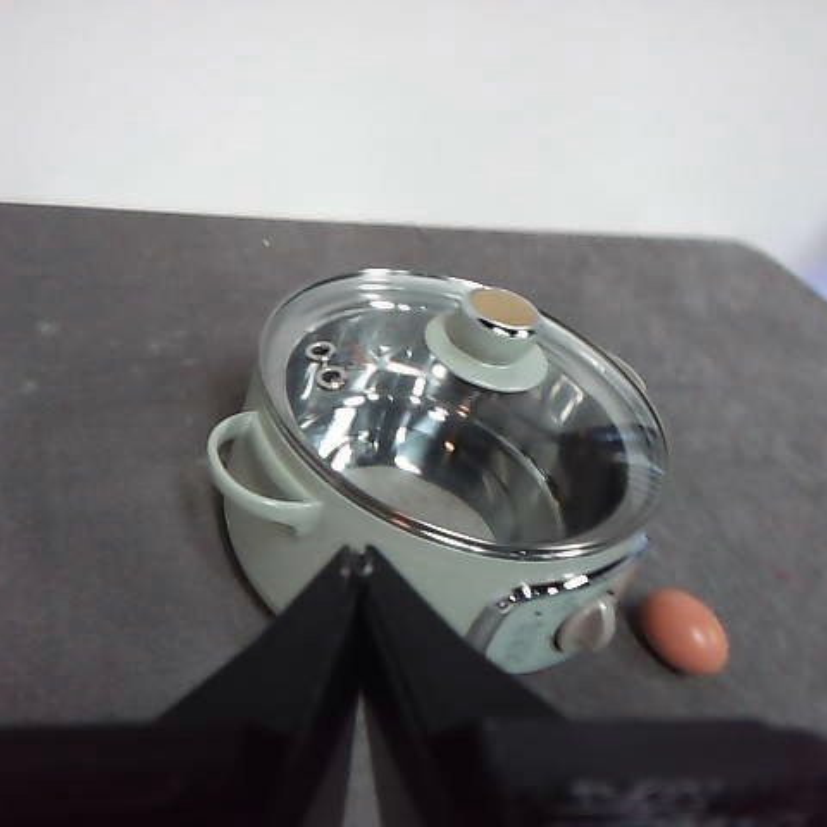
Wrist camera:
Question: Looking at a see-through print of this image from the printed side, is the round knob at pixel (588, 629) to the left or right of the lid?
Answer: Right.

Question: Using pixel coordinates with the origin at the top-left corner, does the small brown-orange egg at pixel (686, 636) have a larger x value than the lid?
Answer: Yes.

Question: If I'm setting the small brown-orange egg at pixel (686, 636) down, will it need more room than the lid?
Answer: No.

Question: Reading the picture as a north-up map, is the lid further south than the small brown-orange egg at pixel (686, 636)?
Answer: No.

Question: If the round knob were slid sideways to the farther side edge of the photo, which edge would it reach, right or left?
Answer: Left.

